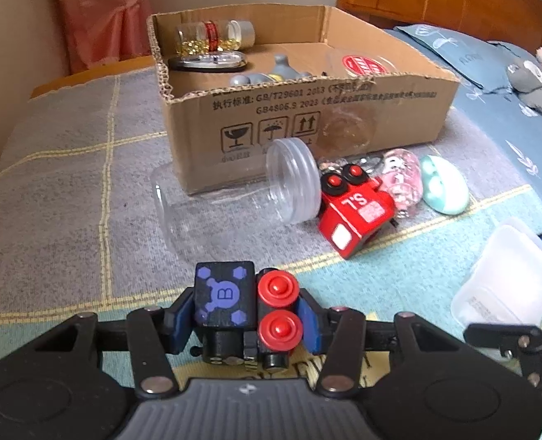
Say which is more distant from the camera: the open cardboard box located at (304, 110) or the black toy train located at (244, 307). Use a full sentence. In this photo, of the open cardboard box located at (304, 110) and the black toy train located at (244, 307), the more distant one is the open cardboard box.
camera to the surface at (190, 65) distance pls
(in mm) No need to be exact. Use a full sentence. The surface at (190, 65) lies at roughly 289 mm from the camera.
Along the viewing direction, how far away is the surface at (24, 350)? (in mm) No need to be exact. Tell me briefly. The depth of the surface at (24, 350) is 56 mm.
Checking: how far is the surface at (382, 135) from my camera right now? (in mm) No need to be exact. Use a full sentence. Along the camera's viewing axis, the surface at (382, 135) is 236 mm out.
The surface at (52, 231) — depth? (in mm) No need to be exact. Use a full sentence. The surface at (52, 231) has a depth from the camera of 173 mm.
For the surface at (305, 308) and the surface at (13, 202), whose distance to the camera is larger? Use a full sentence. Between the surface at (305, 308) and the surface at (13, 202), the greater distance from the camera belongs to the surface at (13, 202).
Given 300 mm, is the surface at (7, 186) nearer the camera than that? True or false? True
